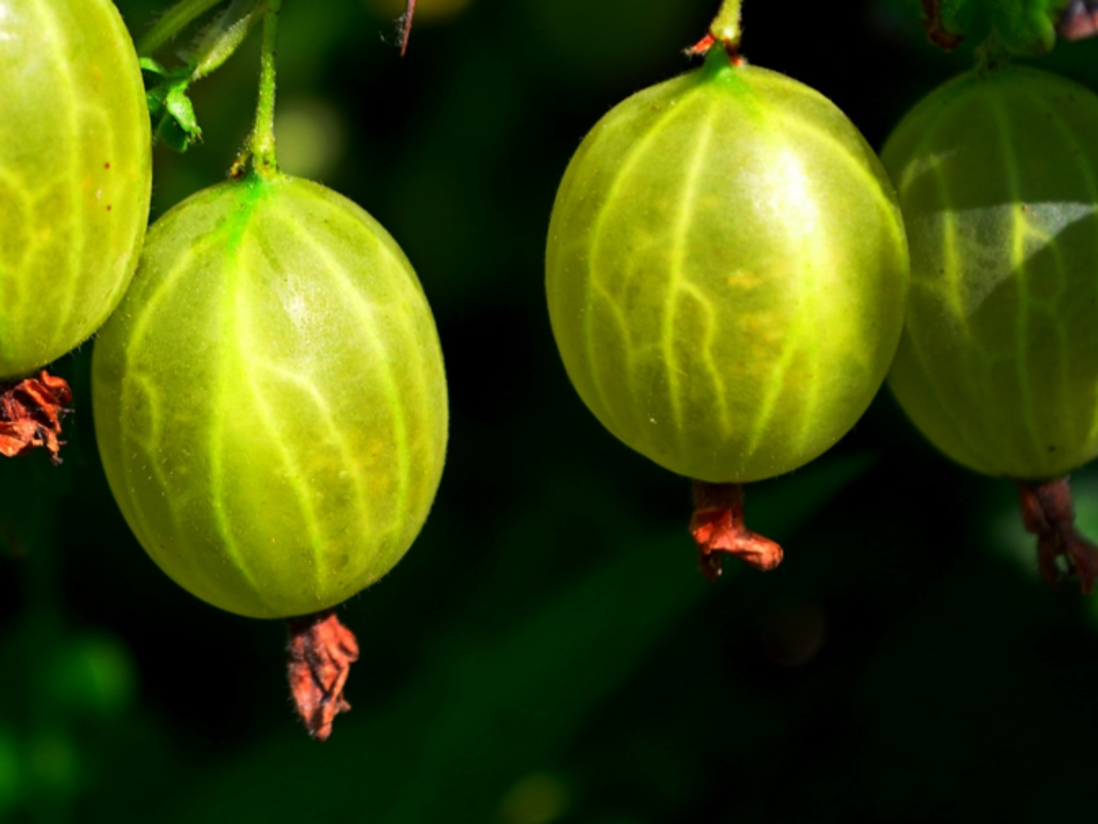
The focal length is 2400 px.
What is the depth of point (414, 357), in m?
0.13
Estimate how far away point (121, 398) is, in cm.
12.6
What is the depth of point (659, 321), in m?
0.12
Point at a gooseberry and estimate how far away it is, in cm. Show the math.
Location: (727, 273)
Endpoints: (719, 53), (775, 563)
Apparent span = √((775 − 719)² + (563 − 53)²) = 513 px
Physical span ≈ 2.6 cm
Distance = focal length × physical span ÷ apparent span = 2400 × 2.6 ÷ 513 = 12.2 cm
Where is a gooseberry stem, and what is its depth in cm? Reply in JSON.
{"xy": [265, 102], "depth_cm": 12.8}
